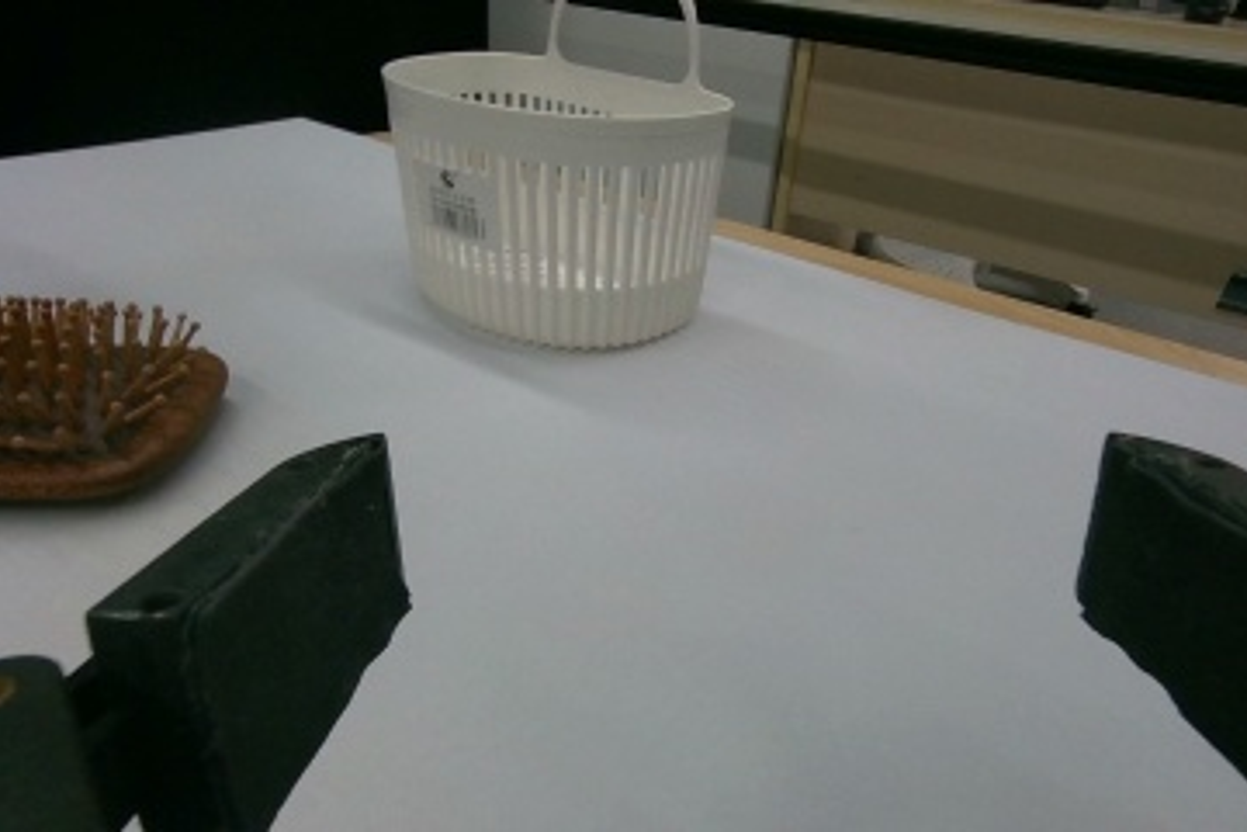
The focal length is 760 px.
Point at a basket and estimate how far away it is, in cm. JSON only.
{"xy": [559, 192], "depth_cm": 28.9}
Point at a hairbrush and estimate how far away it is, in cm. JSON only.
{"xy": [60, 407], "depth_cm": 22.1}
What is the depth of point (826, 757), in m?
0.175
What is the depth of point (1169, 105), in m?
1.147
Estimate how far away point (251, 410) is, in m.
0.273
